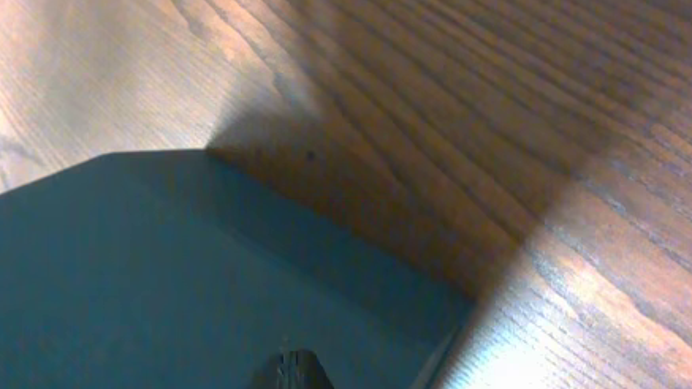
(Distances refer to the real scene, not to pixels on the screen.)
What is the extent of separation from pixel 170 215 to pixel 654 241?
229 mm

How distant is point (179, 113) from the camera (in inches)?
14.00

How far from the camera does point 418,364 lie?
22.7 cm

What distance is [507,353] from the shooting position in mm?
273

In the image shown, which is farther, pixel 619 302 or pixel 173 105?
pixel 173 105

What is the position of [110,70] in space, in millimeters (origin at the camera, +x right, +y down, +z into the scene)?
(-184, -97, 383)

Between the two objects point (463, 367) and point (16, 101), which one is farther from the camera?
point (16, 101)

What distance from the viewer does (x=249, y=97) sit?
32.8cm

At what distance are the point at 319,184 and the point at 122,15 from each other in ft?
0.680

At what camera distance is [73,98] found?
0.406 meters

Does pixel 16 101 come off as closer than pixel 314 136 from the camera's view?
No

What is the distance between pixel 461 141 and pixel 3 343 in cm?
22.3

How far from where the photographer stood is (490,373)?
27.8cm

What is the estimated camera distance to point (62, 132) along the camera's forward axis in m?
0.417

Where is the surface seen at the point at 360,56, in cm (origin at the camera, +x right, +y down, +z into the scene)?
(0.7, -7.8, 29.3)

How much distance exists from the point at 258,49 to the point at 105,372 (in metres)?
0.219

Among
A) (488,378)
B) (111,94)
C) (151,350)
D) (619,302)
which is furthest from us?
(111,94)

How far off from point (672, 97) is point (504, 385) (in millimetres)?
157

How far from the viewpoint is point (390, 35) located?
0.931ft

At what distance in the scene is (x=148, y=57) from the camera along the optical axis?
36.4 centimetres

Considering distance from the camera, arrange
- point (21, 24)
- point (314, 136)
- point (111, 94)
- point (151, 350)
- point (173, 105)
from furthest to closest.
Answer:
point (21, 24)
point (111, 94)
point (173, 105)
point (314, 136)
point (151, 350)

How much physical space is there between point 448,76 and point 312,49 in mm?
83

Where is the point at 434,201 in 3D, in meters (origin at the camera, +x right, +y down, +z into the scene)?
(0.046, 0.004, 0.282)
